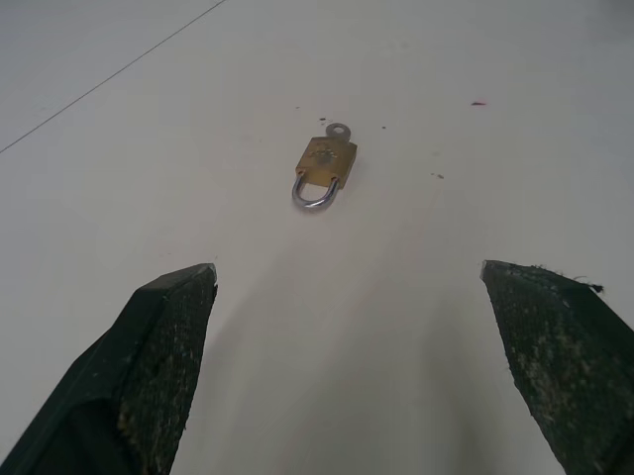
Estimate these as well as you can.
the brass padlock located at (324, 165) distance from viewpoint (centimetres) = 17.9
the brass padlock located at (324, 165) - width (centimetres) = 2.4
